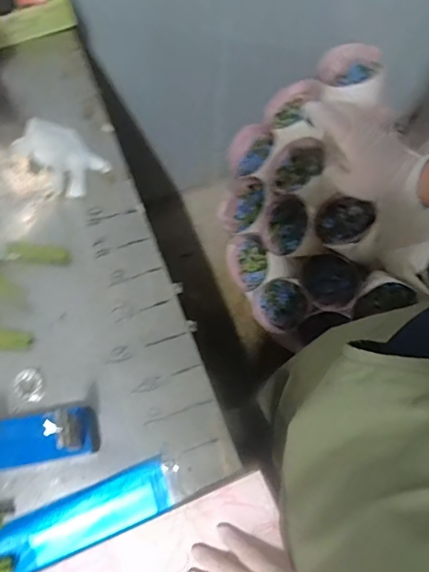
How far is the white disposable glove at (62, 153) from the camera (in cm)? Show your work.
Endpoints: (36, 117), (103, 174)
True size: about 12.9 cm
Apparent size = sqrt((103 - 36)^2 + (174 - 117)^2) = 88 px
Focal length: about 460 px
Distance = focal length * true size / apparent size = 460 * 12.9 / 88 = 67.4 cm
